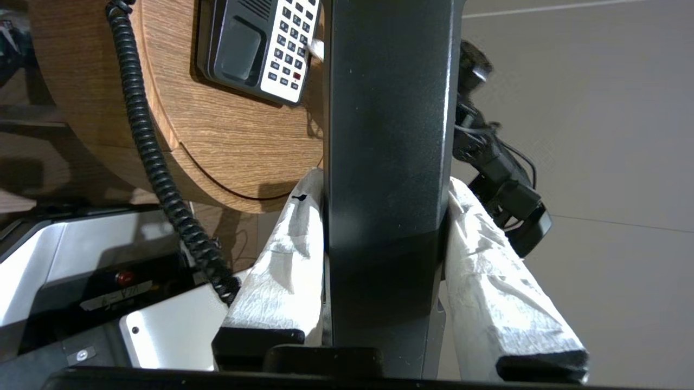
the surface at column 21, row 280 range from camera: 0.509 m
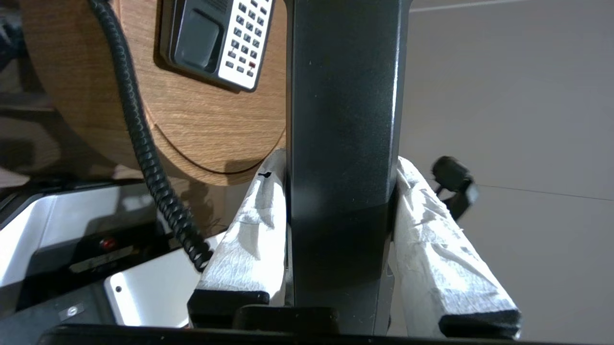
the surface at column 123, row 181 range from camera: 0.687 m
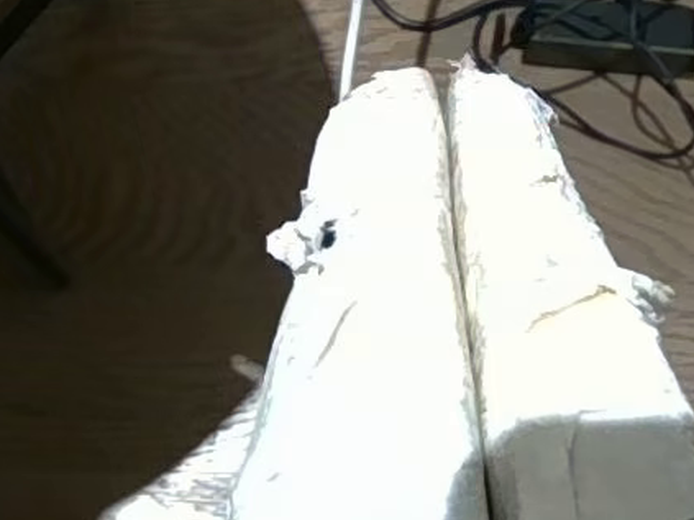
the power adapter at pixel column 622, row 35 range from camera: 0.574 m
